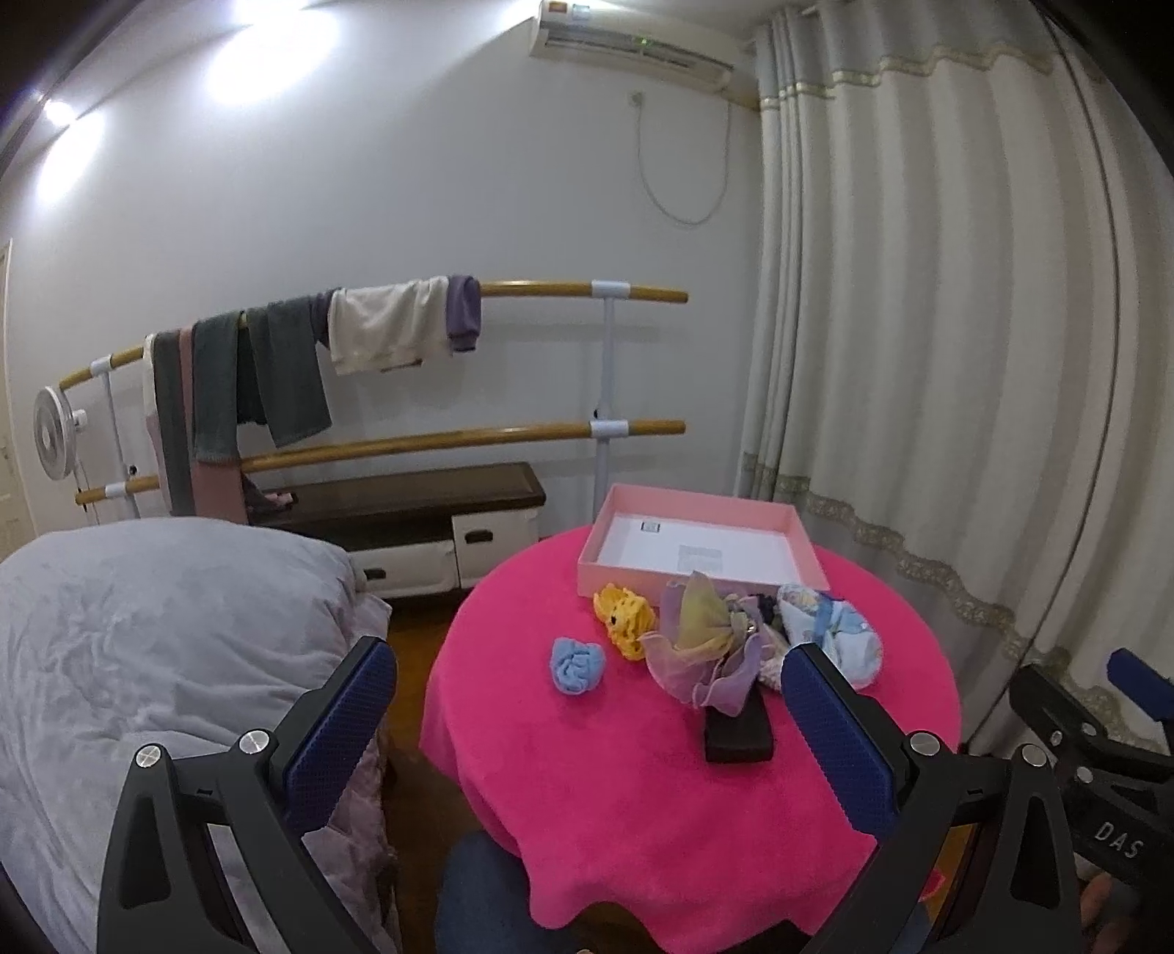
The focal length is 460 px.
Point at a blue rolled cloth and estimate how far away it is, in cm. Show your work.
Pixel: (578, 665)
Edges: (549, 663), (603, 673)
Size in the image = √((603 - 549)² + (673 - 663)²) = 55 px
Actual size ≈ 4.9 cm
Depth = focal length × actual size / size in the image = 460 × 4.9 / 55 = 41.0 cm
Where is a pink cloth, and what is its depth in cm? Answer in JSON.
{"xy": [624, 771], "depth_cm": 30.8}
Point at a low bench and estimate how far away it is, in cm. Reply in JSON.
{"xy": [412, 500], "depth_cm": 147.1}
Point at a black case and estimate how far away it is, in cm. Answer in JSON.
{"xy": [738, 731], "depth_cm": 32.3}
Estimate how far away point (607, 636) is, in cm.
46.0
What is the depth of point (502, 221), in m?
1.464
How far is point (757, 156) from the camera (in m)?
1.571
